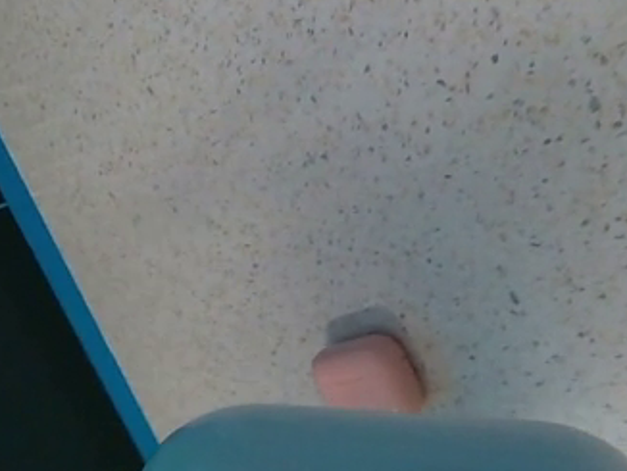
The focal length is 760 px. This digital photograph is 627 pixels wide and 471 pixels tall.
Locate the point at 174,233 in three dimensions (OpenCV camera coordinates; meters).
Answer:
(-0.081, -0.001, 0.456)

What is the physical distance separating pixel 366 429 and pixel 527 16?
194 millimetres

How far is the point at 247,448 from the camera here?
79 millimetres

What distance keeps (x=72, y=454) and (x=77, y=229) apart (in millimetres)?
206

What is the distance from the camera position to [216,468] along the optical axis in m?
0.077

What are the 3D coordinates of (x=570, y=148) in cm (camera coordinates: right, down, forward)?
(8.6, -2.9, 24.4)

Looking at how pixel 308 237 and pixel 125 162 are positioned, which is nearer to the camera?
pixel 308 237

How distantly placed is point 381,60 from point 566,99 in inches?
3.12

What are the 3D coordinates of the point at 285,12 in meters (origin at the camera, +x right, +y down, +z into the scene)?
(-0.011, -0.093, 0.319)

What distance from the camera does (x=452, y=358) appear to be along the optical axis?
32.3cm

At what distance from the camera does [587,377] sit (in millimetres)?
273

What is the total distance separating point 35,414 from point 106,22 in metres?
0.351

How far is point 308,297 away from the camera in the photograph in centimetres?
38.2

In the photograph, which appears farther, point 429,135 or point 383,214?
point 383,214

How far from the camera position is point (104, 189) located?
498 millimetres

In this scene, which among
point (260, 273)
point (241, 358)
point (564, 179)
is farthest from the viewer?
point (241, 358)

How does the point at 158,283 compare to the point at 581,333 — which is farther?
the point at 158,283

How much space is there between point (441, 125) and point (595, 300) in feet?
0.281

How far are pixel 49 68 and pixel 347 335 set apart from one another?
0.266 meters

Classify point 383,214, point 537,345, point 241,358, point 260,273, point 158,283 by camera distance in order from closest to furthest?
1. point 537,345
2. point 383,214
3. point 260,273
4. point 241,358
5. point 158,283

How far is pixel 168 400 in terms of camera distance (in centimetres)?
55.3

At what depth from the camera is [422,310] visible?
32.6 centimetres

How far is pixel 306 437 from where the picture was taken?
0.260 ft
